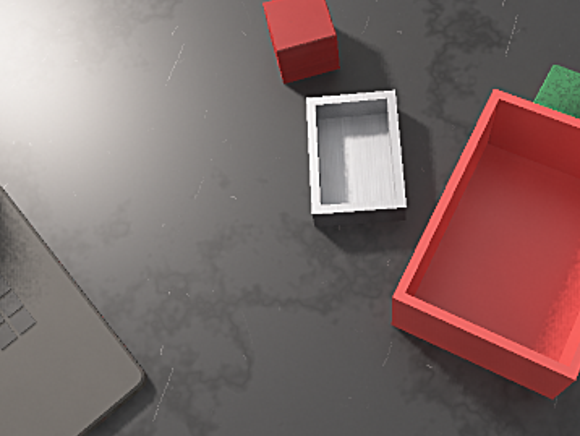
### Would you say the cube located at <302, 34> sits under 30 cm away from the camera?
Nope.

### Would you say the spot at pixel <522, 177> sits under 130 cm away from the camera?
Yep.

### Would you say the tray located at <355, 159> sits under 120 cm away from the camera?
Yep.

### Would you say the spot at pixel <138, 192> sits under 100 cm away from the camera?
Yep.

### Would you say the spot at pixel <123, 402> sits under 30 cm away from the camera?
Nope.

### Would you say the spot at pixel <394, 409> sits under 30 cm away from the camera?
Nope.

### If I'm looking through this camera, how far away is the spot at pixel <164, 324>? Answer in a sentence.
The camera is 64.3 cm from the spot at pixel <164, 324>.

